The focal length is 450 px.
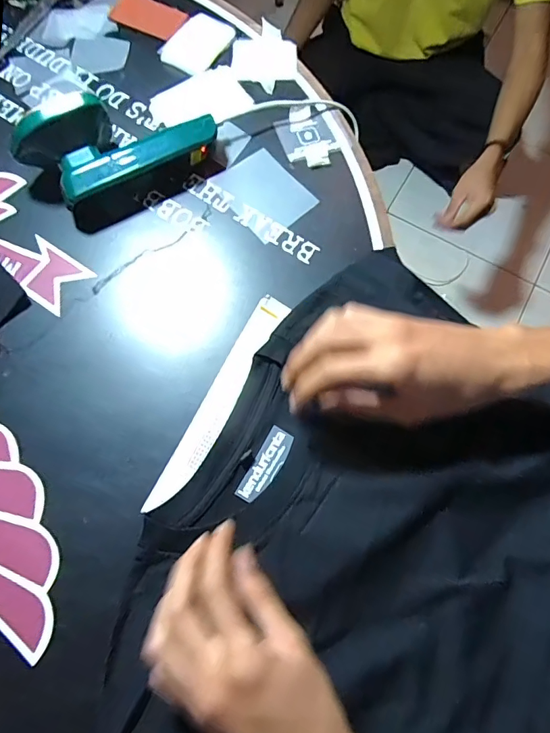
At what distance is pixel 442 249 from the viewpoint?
1.068 m

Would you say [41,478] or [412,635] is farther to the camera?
[41,478]

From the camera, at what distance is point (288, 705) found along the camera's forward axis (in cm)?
26.1

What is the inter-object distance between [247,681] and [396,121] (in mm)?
1107

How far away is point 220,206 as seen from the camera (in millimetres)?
465

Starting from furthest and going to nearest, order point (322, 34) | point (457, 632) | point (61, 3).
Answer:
point (322, 34), point (61, 3), point (457, 632)

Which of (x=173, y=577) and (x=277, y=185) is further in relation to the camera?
(x=277, y=185)

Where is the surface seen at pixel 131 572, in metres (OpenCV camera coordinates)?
(-0.113, 0.162, 0.355)

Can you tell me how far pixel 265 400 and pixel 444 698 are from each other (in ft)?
0.831

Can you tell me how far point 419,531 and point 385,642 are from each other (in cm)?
8.5

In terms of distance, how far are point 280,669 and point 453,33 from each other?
3.868 ft

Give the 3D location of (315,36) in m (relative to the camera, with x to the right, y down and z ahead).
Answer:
(0.104, -0.851, 1.142)

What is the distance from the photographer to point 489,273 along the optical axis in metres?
1.041

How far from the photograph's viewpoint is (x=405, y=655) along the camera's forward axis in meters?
0.332

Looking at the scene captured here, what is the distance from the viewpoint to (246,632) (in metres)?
0.272

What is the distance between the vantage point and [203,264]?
434 mm

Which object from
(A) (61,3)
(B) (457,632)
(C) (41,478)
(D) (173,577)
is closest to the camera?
(D) (173,577)

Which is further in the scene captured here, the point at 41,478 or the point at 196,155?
the point at 196,155

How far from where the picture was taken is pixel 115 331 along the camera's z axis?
41.8 cm

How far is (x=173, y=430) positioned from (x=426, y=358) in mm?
222

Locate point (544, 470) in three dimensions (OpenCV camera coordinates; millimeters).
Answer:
(215, 83, 354)

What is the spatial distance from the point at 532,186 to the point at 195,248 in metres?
1.450

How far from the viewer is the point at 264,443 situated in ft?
1.243
